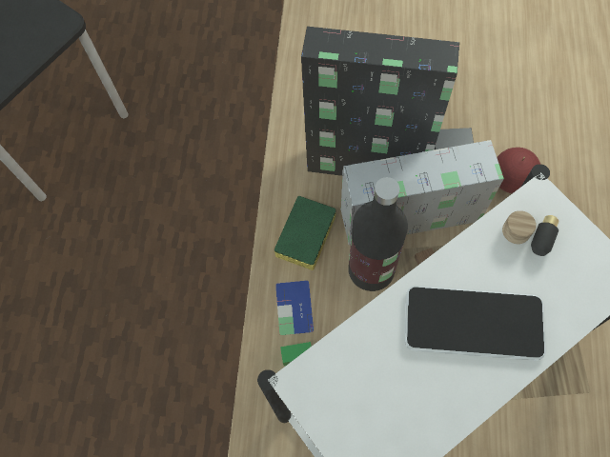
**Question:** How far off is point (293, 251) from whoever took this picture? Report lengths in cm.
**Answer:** It's roughly 106.7 cm from the lens.

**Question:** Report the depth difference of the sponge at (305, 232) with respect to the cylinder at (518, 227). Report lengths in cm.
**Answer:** My estimate is 33.4 cm.

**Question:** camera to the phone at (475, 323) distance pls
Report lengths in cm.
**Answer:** It's about 72.0 cm away.

